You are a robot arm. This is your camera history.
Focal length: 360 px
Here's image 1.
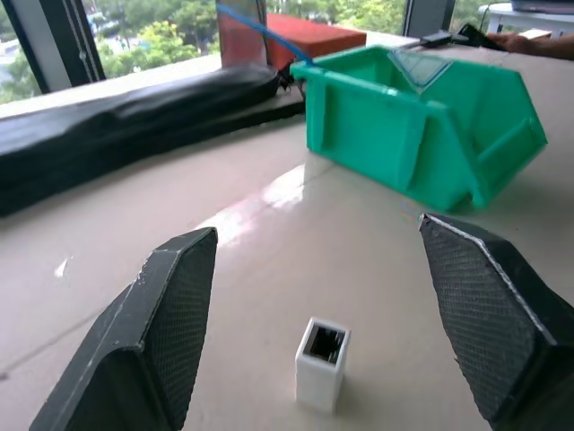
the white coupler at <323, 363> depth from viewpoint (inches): 5.3
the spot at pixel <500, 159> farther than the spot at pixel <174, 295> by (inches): 7.5
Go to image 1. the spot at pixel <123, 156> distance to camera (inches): 12.8
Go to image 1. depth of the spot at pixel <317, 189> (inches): 11.7
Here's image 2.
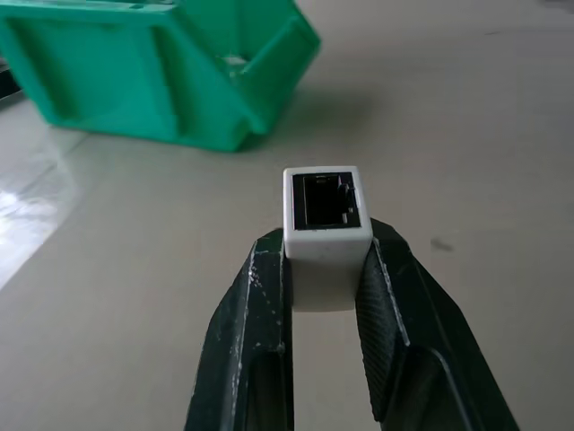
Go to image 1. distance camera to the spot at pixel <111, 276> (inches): 8.5
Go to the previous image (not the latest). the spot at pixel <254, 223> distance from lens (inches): 10.2
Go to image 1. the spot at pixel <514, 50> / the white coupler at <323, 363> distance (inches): 33.5
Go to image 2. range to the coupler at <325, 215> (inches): 3.5
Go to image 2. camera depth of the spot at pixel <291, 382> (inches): 2.4
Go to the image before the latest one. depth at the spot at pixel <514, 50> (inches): 28.7
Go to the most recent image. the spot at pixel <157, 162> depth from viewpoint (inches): 8.1
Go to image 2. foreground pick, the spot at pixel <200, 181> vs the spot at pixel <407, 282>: spot at pixel <407, 282>
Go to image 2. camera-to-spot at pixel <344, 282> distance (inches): 3.2
